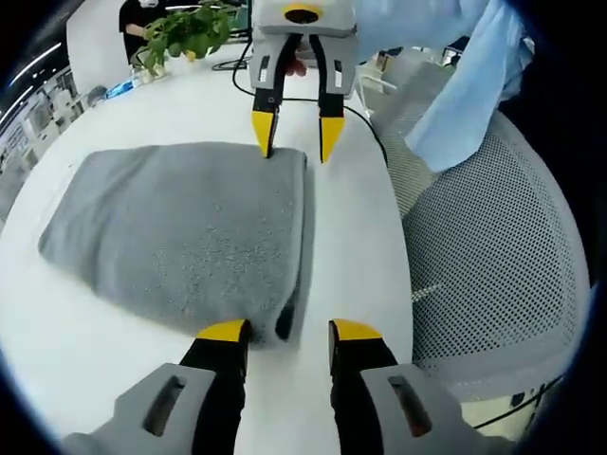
> Pixel (x=182, y=159) is how far from pixel (x=297, y=230)? Measure in inches. Return JSON.
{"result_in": 5.9}
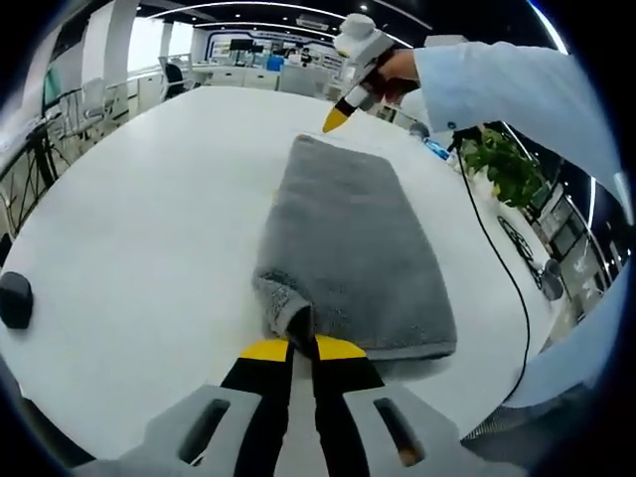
> Pixel (x=138, y=290) is how far from pixel (x=327, y=262)? Measure in inches. Return JSON.
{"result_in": 6.2}
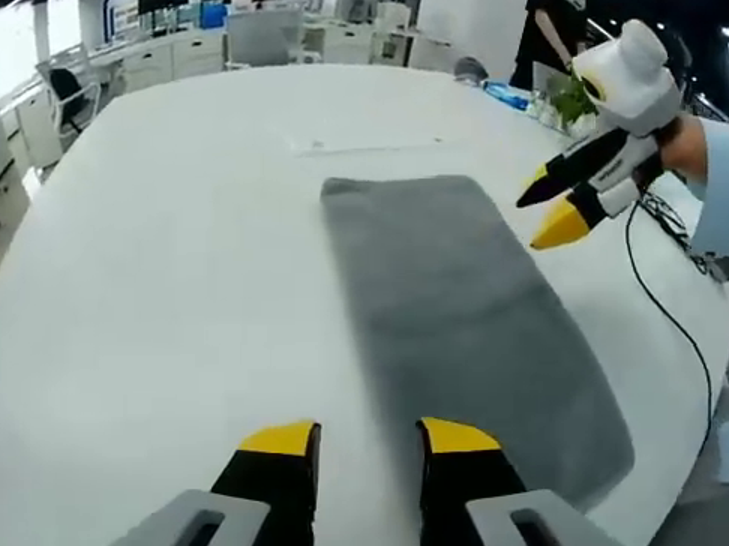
> Pixel (x=402, y=140) is how far from pixel (x=471, y=191)? Measure in inches. Return JSON.
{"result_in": 6.2}
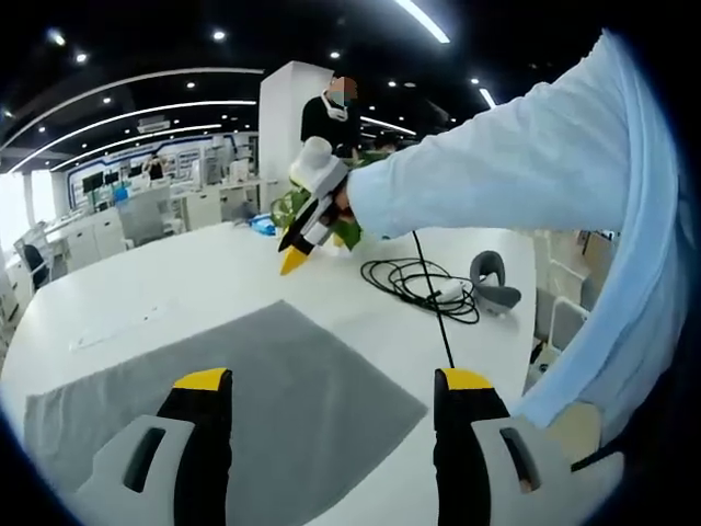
> Pixel (x=243, y=161) is how far from pixel (x=389, y=70)? Measure in inches. Return JSON.
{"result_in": 110.2}
